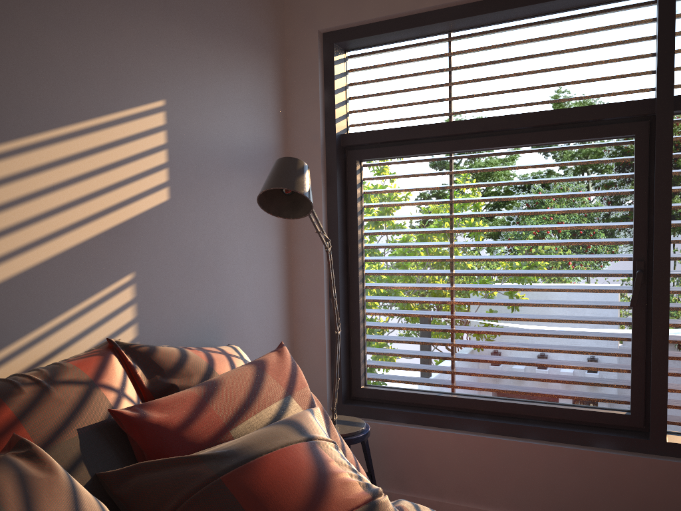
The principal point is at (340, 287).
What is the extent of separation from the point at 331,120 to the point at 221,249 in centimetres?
91

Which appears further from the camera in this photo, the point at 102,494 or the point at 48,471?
the point at 102,494

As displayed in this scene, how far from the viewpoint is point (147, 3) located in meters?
2.15

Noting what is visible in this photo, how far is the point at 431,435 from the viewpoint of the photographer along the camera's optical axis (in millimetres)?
2796

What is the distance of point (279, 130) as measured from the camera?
9.66 ft

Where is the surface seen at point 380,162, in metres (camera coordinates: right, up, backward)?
(0.20, 0.64, -2.99)

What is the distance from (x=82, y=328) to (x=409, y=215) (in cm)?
164

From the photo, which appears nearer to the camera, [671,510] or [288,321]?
[671,510]

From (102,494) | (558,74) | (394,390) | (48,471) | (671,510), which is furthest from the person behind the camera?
(394,390)

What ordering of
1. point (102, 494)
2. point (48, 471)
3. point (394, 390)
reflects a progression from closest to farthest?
point (48, 471), point (102, 494), point (394, 390)

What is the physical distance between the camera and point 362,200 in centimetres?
305

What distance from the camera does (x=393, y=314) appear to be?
302cm

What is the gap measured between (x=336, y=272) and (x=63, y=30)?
1615 millimetres

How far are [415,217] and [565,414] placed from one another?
3.77ft

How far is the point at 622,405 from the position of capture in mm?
2569

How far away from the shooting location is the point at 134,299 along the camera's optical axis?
2114 mm

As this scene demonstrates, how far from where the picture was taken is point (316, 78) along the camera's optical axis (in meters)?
2.92

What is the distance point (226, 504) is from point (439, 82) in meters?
2.23

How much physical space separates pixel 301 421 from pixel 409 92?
188 cm

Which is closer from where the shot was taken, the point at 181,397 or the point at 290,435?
the point at 290,435

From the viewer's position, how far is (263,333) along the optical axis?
9.34 ft

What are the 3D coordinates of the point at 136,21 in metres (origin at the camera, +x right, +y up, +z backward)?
(-0.73, 0.95, -2.10)

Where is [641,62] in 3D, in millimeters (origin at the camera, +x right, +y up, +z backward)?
(1243, 929, -2432)
